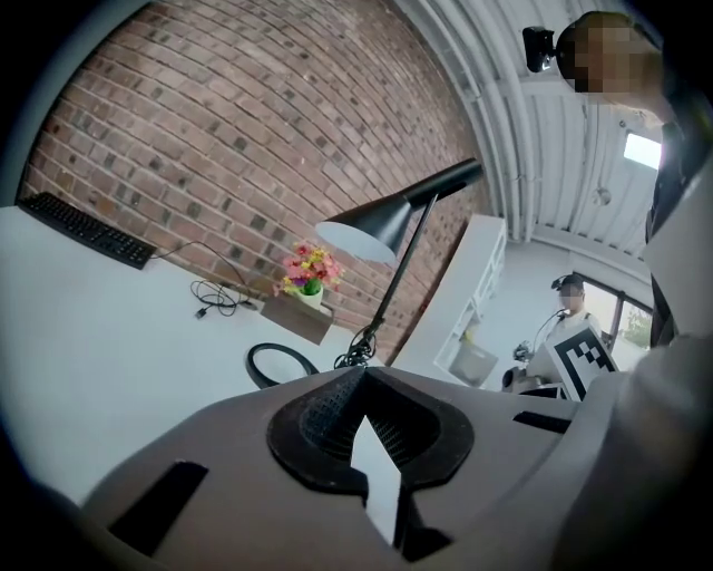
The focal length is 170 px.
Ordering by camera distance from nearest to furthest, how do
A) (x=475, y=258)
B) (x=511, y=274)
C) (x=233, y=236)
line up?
(x=233, y=236) → (x=475, y=258) → (x=511, y=274)

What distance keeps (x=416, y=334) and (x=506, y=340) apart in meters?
1.254

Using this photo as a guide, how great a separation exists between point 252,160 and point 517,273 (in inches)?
102.51

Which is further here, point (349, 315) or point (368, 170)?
point (349, 315)

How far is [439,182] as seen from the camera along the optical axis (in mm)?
234

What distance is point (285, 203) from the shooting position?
1.604 ft

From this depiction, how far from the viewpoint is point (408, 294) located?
1.077 meters

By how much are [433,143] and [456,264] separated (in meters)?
0.809

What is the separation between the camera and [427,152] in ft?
2.456

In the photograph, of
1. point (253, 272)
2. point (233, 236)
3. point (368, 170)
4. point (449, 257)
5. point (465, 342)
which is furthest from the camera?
point (449, 257)

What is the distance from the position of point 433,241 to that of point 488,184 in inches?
46.34

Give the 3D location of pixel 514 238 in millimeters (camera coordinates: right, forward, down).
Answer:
(2007, 1735, -630)

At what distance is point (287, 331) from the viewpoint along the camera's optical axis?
1.476 feet

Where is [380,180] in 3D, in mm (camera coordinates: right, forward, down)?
(81, 658, -458)

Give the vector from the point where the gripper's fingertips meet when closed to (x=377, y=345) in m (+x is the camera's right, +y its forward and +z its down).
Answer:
(0.092, 0.956, 0.335)

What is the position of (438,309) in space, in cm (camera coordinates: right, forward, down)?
(52.8, 110.1, 16.4)

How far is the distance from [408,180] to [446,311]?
2.754ft

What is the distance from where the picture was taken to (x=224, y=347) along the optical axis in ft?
0.816

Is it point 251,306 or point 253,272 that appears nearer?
point 251,306

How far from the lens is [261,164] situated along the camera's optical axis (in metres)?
0.399

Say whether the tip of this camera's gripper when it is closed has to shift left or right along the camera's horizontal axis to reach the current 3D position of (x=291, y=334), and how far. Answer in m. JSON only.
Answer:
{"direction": "left", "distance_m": 0.208}

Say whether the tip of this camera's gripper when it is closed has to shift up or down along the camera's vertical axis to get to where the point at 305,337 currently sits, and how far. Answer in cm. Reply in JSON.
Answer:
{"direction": "down", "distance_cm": 9.7}

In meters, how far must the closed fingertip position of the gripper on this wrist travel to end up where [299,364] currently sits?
0.298

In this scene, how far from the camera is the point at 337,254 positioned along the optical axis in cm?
67.0

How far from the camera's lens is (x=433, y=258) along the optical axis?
1.111 meters

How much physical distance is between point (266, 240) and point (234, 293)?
198mm
